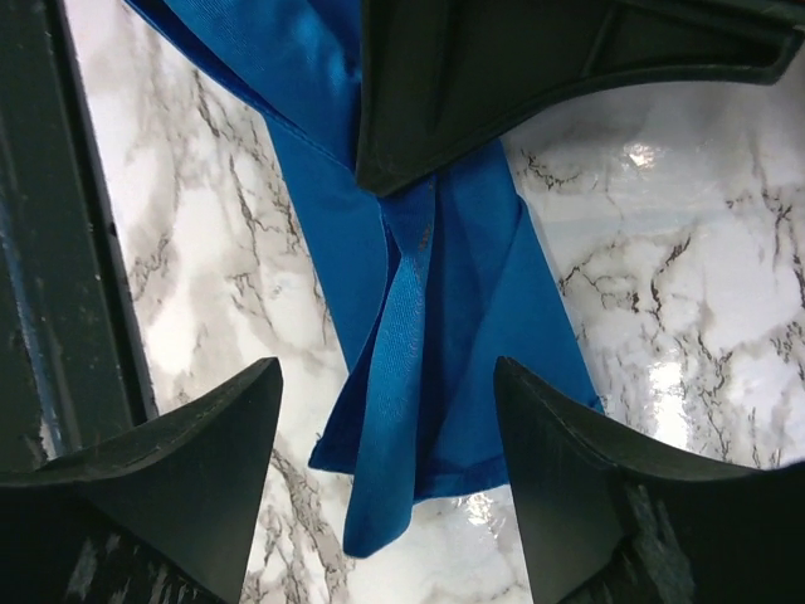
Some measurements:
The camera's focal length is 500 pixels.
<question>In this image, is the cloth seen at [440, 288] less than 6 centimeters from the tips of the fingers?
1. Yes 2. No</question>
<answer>1</answer>
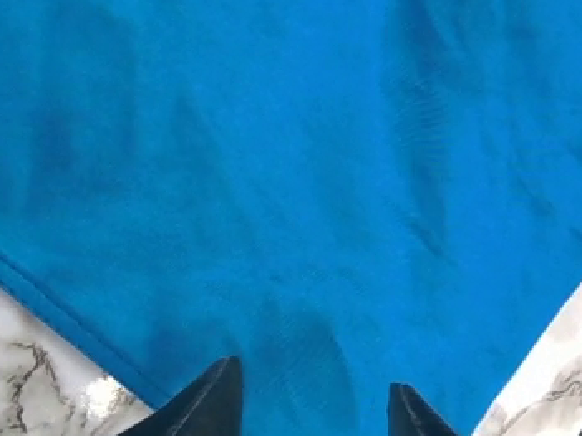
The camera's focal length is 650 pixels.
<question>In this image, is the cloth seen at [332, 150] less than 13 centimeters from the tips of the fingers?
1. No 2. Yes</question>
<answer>2</answer>
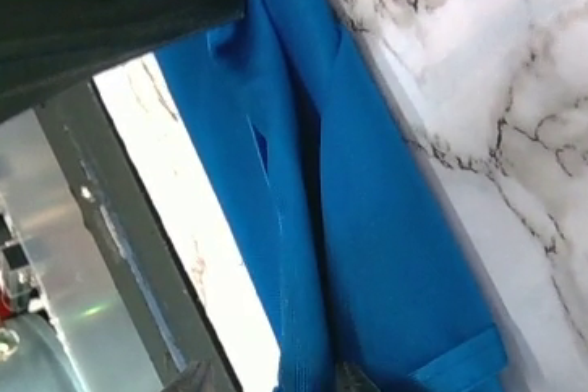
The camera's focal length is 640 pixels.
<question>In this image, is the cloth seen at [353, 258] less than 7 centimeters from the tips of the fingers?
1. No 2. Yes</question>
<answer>2</answer>
